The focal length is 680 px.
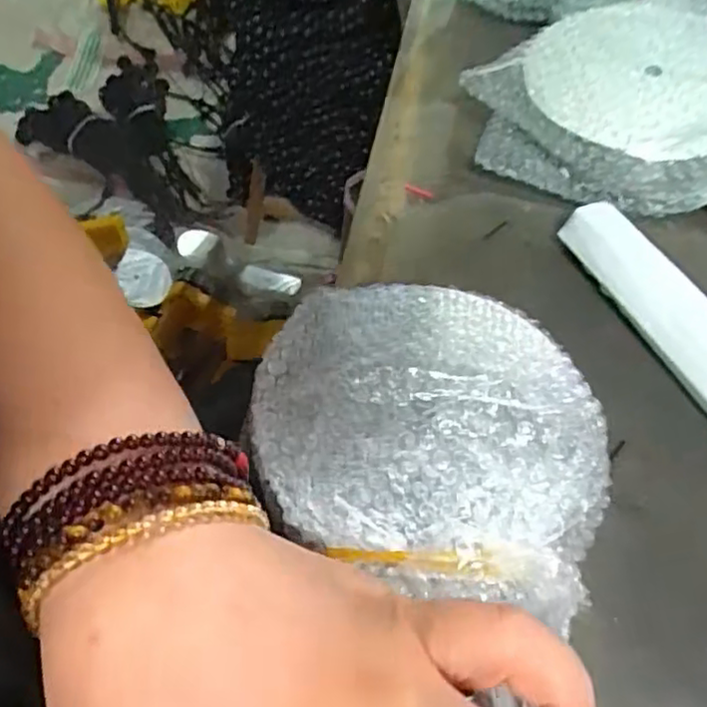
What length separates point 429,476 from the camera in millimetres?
220

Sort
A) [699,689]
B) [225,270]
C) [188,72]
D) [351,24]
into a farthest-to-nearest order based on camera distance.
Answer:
[188,72] → [225,270] → [351,24] → [699,689]

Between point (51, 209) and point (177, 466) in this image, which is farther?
point (51, 209)

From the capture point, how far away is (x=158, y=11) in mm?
1388

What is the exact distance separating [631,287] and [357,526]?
148mm

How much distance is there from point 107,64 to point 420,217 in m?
1.275

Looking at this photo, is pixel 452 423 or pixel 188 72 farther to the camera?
pixel 188 72

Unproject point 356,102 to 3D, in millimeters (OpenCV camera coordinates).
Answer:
(4, -328, 902)

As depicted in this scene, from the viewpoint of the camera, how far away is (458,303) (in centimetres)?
26.9

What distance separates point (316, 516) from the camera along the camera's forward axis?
21.1cm

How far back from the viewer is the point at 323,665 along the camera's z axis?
0.466 ft

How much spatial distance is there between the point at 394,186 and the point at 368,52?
582mm

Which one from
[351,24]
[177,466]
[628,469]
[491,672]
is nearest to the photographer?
[491,672]

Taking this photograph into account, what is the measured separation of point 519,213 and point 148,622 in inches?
9.48

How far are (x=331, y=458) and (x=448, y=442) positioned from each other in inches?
1.54

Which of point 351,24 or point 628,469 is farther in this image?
point 351,24

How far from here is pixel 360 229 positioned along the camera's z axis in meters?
0.310

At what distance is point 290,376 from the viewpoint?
0.246m

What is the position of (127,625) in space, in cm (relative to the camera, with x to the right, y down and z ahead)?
(-4.9, 5.9, 14.8)

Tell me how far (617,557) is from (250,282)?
985 millimetres

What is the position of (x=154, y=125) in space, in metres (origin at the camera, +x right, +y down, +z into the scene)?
(-0.363, -0.414, 1.247)

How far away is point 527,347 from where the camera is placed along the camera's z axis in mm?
256

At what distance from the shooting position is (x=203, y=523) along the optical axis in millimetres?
170
